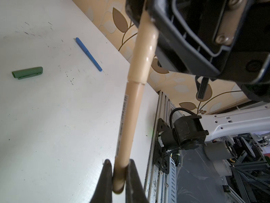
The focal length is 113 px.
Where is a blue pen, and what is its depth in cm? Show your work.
Position in the image: (88, 53)
Edge pixels: (76, 38), (101, 71)
Size in the image = √((101 - 76)² + (71 - 38)²) = 41 px
Physical size ≈ 13.9 cm
Distance = focal length × physical size / size in the image = 113 × 13.9 / 41 = 38.3 cm
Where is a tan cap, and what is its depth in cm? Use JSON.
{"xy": [144, 52], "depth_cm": 6.5}
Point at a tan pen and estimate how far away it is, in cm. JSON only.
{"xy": [126, 126], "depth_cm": 7.4}
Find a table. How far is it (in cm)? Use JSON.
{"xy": [27, 131], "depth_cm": 20.8}
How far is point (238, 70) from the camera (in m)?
0.081
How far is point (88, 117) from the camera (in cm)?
29.6
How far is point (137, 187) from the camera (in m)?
0.065
